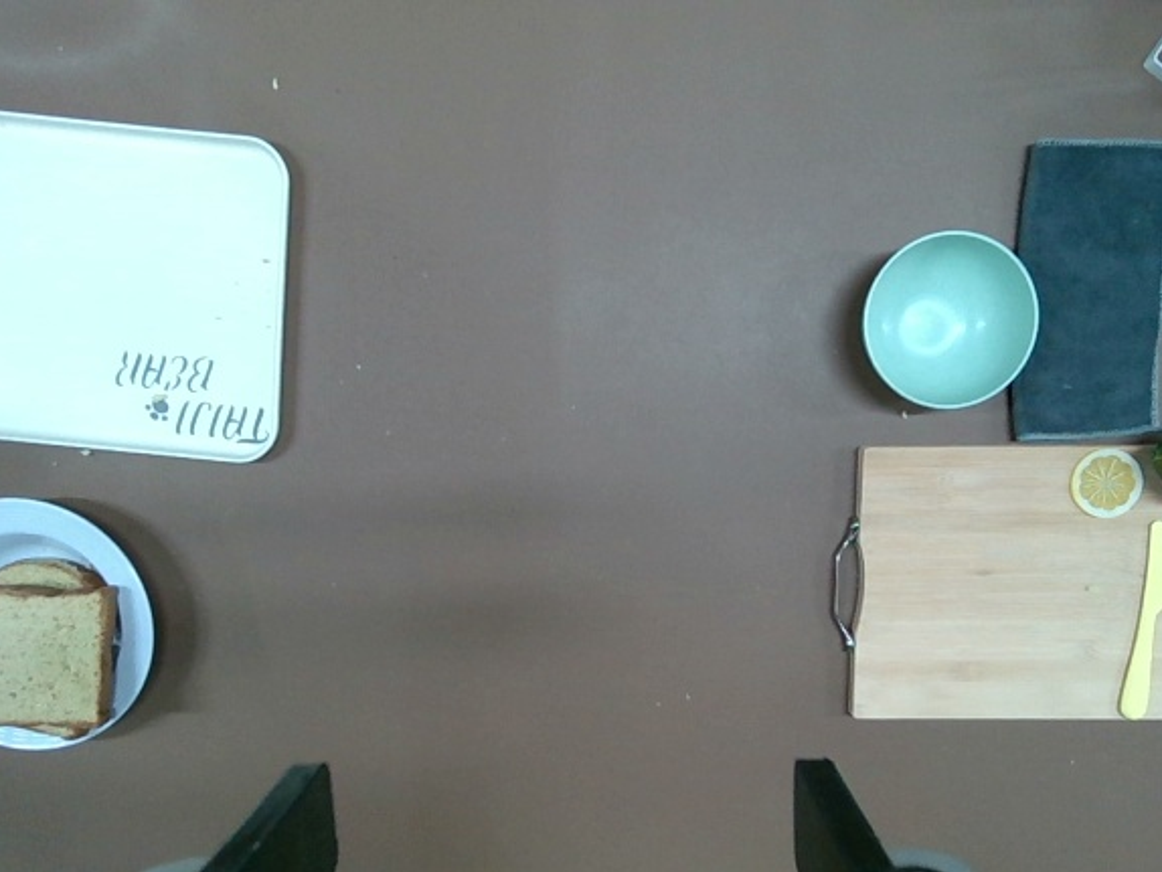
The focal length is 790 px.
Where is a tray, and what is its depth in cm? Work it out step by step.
Position in the image: (124, 243)
Edge pixels: (114, 449), (129, 126)
Size in pixels = √((129 - 114)² + (449 - 126)²) = 323 px
Physical size ≈ 26.6 cm
Depth = focal length · physical size / size in pixels = 790 · 26.6 / 323 = 65.1 cm
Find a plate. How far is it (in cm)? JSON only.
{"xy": [9, 531], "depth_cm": 64.8}
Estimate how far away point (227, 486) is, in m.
0.670
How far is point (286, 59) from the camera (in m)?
0.625
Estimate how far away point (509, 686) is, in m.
0.687
